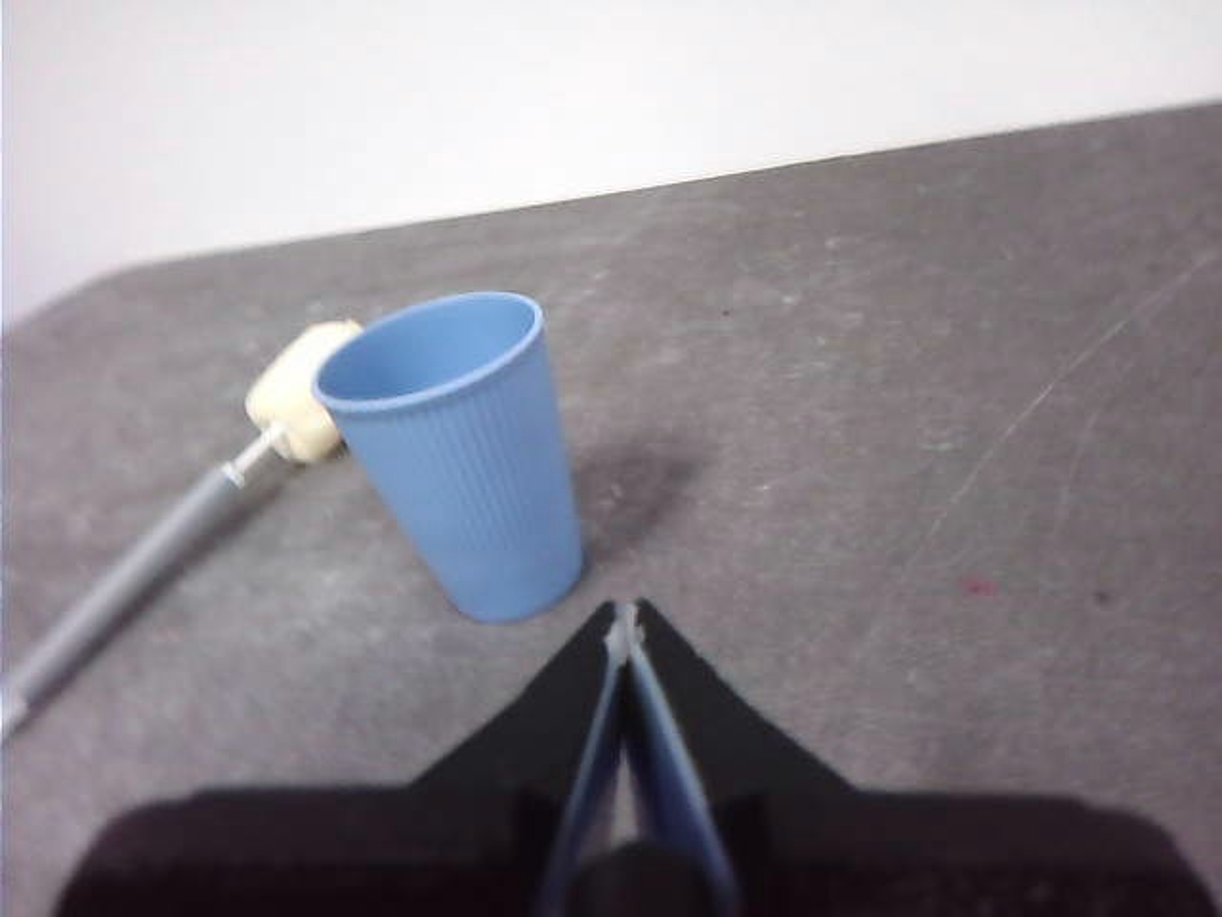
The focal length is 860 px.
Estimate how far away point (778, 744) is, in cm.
7.8
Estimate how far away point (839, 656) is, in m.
0.279
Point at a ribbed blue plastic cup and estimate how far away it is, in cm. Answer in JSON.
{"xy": [440, 396], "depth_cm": 26.6}
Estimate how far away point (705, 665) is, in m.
0.098
